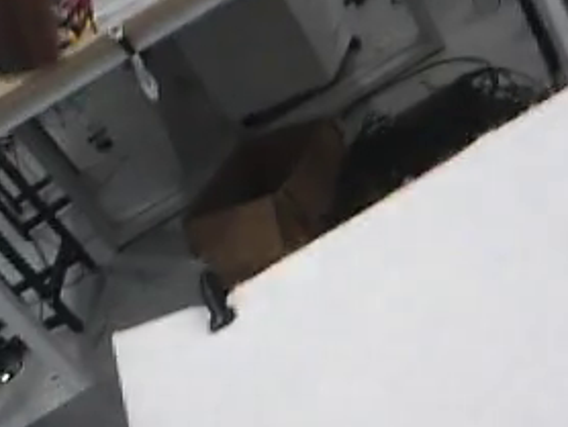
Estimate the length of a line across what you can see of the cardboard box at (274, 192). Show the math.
True span ≈ 40.4 cm
Edge pixels: (190, 244), (344, 151)
Span in pixels = √((344 − 190)² + (244 − 151)²) = 180 px
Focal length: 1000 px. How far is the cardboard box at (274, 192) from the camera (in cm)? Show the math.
Depth = focal length × true span ÷ span in pixels = 1000 × 40.4 ÷ 180 = 224.4 cm
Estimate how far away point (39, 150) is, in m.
3.08
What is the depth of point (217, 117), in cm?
334.1
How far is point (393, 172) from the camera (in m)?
2.06
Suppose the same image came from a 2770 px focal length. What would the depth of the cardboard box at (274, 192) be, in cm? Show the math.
Depth = focal length × true span ÷ span in pixels = 2770 × 40.4 ÷ 180 = 621.7 cm
